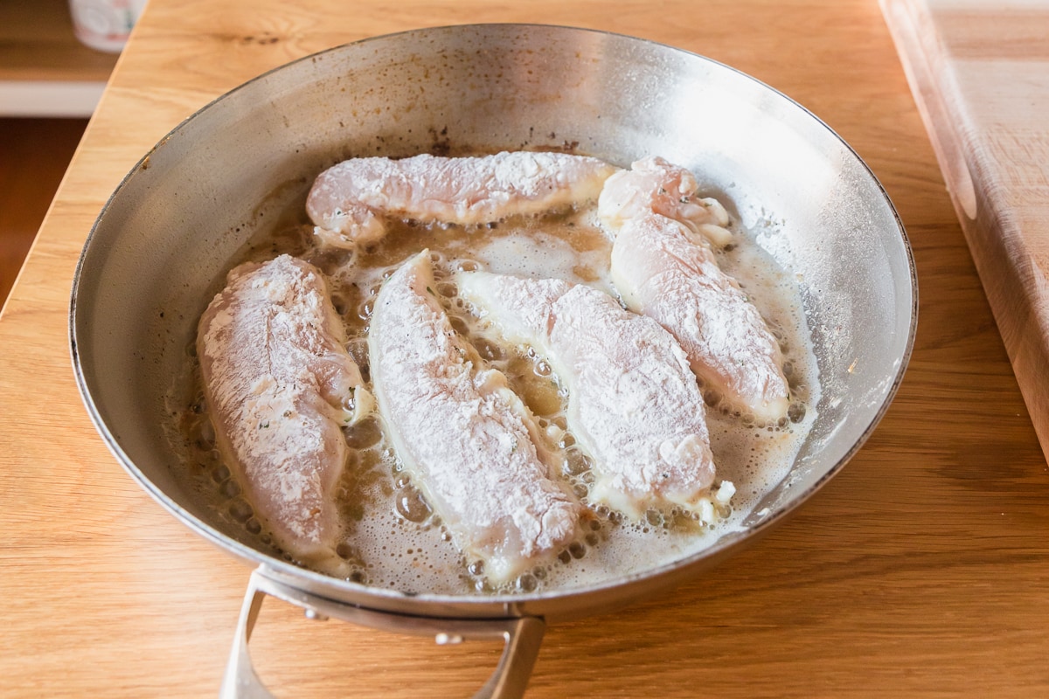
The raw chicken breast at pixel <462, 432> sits 37cm from the camera.
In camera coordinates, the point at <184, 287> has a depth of 41cm.
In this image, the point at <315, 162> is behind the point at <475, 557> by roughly 11cm.
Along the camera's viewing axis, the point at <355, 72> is 45cm out.
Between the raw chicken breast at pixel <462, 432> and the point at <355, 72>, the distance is 17cm.
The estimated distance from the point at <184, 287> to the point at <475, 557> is 15cm.
